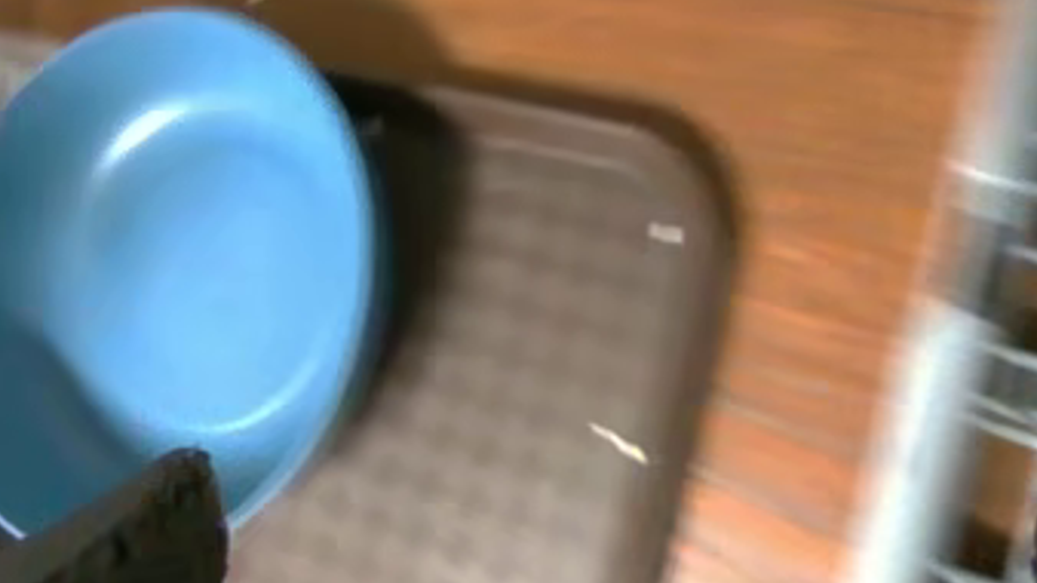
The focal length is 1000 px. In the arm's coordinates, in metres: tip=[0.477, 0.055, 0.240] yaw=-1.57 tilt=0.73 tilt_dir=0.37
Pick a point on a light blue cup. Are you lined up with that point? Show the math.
Light blue cup: pixel (158, 243)
Where the gripper would land if it went straight down: (860, 450)
Offset right in the image ≈ -0.283 m
Offset up in the image ≈ 0.079 m
Image right, in the arm's axes = (cos(yaw), sin(yaw)) = (cos(-1.57), sin(-1.57)) = (0.001, -1.000)
Image up, in the arm's axes = (-sin(yaw), cos(yaw)) = (1.000, 0.001)
Move = offset right * image right + offset up * image up = -0.283 * (0.001, -1.000) + 0.079 * (1.000, 0.001) = (0.079, 0.283) m
Goal = tip + move = (0.477, 0.055) + (0.079, 0.283) = (0.556, 0.338) m
Length of the move = sqrt(0.079^2 + 0.283^2) = 0.294 m
Lined up (within 0.02 m)? 0.294 >= 0.02, so no
